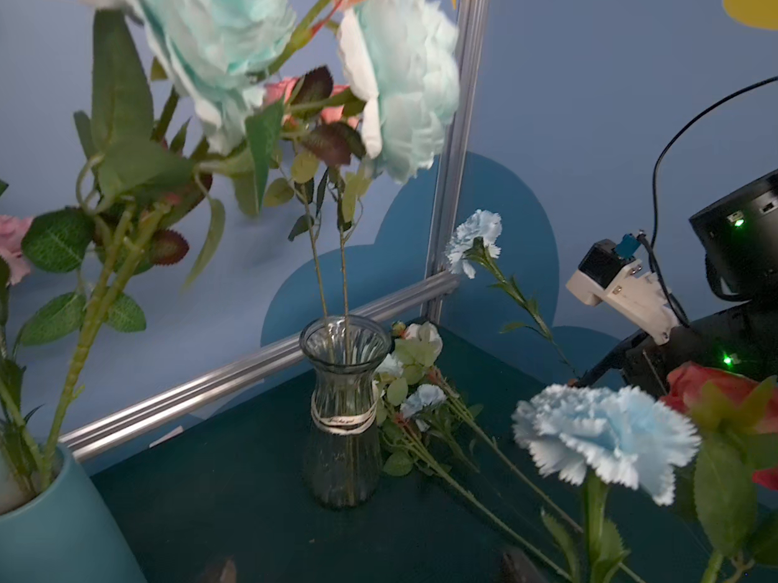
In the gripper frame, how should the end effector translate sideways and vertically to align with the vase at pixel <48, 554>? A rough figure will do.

It's 0.21 m to the left and 0.16 m down in the gripper's frame.

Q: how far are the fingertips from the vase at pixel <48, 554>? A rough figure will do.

Something like 0.29 m.

